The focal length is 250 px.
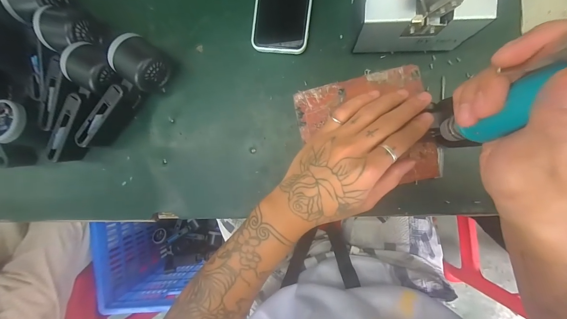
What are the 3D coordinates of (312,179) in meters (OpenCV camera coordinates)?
(0.029, 0.020, 0.247)

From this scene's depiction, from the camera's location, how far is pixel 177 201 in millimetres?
351

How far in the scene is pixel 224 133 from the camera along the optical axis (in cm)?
34.8

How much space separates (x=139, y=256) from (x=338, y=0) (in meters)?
0.997

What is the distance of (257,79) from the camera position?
34.6cm

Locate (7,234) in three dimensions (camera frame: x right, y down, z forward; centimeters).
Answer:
(-75.0, 20.4, 67.7)

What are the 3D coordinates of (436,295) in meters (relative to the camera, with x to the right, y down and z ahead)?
(0.257, 0.229, 0.418)

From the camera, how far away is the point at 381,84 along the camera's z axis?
0.286 m

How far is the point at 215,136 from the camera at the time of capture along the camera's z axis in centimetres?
34.9

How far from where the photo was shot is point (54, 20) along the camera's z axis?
33.4 centimetres

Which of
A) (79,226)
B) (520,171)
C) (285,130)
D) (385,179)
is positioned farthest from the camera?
(79,226)

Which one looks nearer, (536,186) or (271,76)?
(536,186)

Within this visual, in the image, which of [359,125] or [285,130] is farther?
[285,130]

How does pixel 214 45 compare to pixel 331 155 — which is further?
pixel 214 45

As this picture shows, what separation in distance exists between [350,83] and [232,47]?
0.175m

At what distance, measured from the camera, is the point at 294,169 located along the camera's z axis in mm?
273

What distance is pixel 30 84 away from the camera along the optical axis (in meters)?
0.349

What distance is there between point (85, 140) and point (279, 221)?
290mm

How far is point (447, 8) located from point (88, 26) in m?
0.443

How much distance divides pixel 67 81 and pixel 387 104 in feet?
1.330

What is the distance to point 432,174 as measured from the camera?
281mm

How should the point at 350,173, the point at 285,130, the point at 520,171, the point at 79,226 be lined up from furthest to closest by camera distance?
the point at 79,226 > the point at 285,130 > the point at 350,173 > the point at 520,171

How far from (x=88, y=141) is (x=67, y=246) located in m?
0.550
